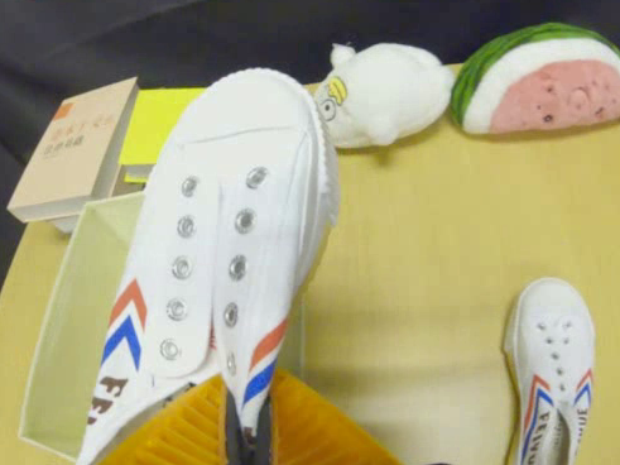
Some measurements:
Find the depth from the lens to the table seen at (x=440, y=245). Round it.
I'd say 44 cm.

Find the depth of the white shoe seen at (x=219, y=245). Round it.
I'd say 14 cm.

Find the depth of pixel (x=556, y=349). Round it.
I'd say 30 cm.

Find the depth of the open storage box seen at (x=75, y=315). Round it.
I'd say 35 cm.

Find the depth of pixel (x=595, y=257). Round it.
I'd say 38 cm.

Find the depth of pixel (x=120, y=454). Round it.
I'd say 8 cm.

